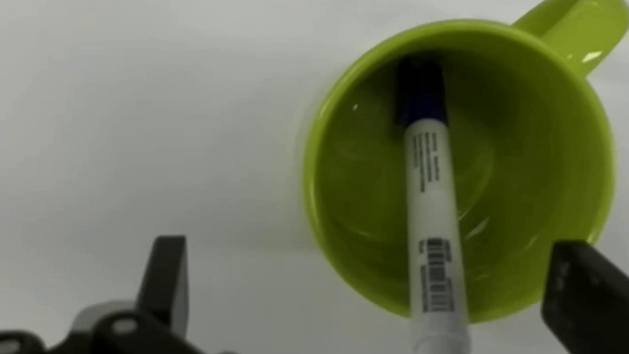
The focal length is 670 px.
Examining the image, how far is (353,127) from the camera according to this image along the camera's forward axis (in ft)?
0.89

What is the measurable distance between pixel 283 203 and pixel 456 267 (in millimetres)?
111

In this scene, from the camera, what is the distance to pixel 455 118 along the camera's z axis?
0.892ft

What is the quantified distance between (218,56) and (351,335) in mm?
132

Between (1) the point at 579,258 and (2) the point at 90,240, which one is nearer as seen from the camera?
(1) the point at 579,258

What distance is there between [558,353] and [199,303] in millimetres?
155

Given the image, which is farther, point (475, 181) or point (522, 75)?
point (475, 181)

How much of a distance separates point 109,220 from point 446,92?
14.9 centimetres

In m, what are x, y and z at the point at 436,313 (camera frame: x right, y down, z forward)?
(0.031, 0.035, 0.174)

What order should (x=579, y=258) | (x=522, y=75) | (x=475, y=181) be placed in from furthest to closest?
(x=475, y=181) > (x=522, y=75) > (x=579, y=258)

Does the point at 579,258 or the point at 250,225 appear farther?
the point at 250,225

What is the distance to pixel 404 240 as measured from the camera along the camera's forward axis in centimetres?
27.5

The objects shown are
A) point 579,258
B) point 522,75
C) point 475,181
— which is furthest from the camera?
point 475,181

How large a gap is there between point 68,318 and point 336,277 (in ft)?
0.39

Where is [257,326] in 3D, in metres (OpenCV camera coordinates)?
(-0.025, 0.065, 0.289)

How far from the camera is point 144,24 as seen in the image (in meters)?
0.28

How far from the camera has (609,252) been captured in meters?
0.29

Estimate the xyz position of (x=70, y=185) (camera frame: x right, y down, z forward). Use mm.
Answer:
(-105, 4, 279)

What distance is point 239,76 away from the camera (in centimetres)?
27.9

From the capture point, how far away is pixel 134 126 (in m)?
0.28

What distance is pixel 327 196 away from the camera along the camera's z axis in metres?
0.27

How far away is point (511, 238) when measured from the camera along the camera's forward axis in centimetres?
23.5

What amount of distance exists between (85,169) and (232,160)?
2.51 inches
